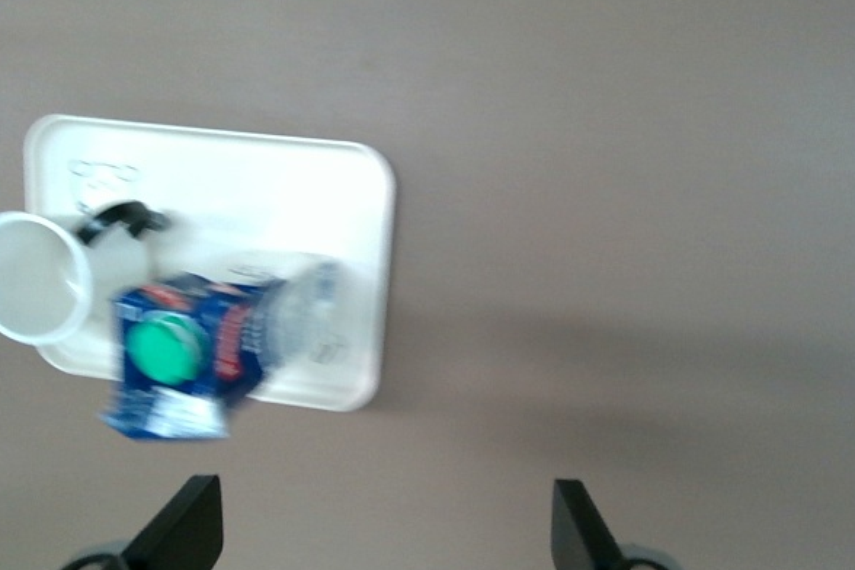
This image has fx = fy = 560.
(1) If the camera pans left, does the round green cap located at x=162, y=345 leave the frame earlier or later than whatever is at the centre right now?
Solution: later
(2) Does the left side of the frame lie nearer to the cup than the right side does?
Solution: yes
